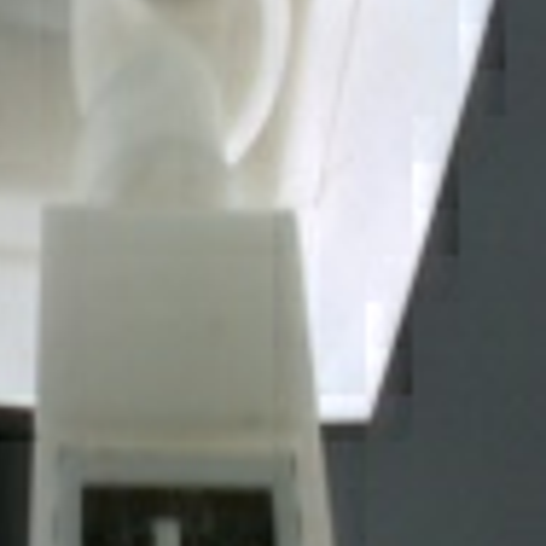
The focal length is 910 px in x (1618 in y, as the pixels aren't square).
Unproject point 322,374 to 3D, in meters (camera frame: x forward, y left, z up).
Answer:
(0.177, -0.009, -0.011)

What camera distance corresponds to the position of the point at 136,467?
0.08 meters

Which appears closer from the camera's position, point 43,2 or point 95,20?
point 95,20

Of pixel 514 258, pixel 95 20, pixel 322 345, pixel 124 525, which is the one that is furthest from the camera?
pixel 514 258

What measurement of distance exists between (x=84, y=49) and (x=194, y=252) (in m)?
0.03

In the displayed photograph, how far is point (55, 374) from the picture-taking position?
8.6cm

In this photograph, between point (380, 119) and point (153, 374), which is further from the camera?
point (380, 119)

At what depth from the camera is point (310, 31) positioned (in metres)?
0.15

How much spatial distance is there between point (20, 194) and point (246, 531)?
0.255ft

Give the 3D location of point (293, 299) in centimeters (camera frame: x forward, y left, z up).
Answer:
(9.3, -0.2, -0.1)

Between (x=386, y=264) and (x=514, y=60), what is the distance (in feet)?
0.13

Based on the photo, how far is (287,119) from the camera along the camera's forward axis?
15.4 cm

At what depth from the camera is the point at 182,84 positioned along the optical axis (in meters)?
0.12

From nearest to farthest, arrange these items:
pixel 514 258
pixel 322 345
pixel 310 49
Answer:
1. pixel 310 49
2. pixel 322 345
3. pixel 514 258

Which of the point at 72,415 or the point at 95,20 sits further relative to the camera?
the point at 95,20

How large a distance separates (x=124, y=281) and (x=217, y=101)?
0.197 ft

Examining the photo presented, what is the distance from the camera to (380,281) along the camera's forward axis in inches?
6.71

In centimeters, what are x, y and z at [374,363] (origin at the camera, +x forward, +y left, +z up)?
(17.9, -1.9, -1.0)

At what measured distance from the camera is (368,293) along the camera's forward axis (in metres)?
0.17

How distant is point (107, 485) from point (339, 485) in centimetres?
15.5

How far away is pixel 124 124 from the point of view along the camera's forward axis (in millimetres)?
104

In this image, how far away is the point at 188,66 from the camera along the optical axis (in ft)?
0.41
